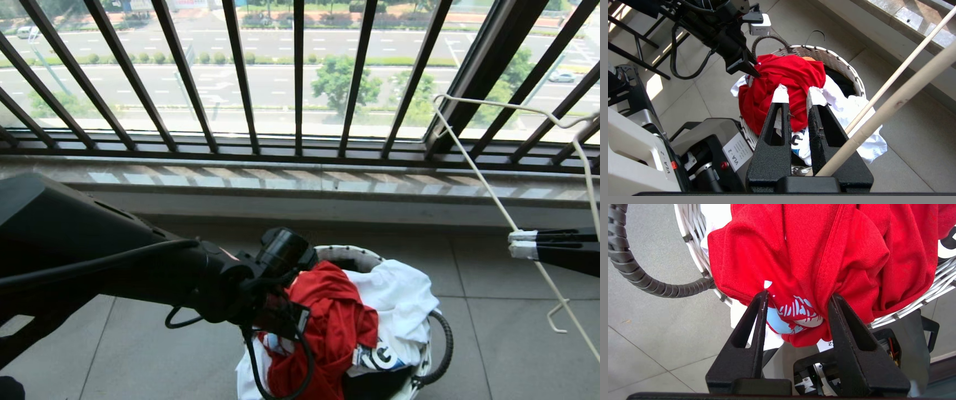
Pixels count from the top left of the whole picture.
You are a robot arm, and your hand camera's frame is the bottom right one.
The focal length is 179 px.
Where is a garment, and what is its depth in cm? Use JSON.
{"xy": [820, 250], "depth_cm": 12.5}
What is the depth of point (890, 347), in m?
0.55
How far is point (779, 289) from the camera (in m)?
0.14
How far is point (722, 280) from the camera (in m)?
0.15
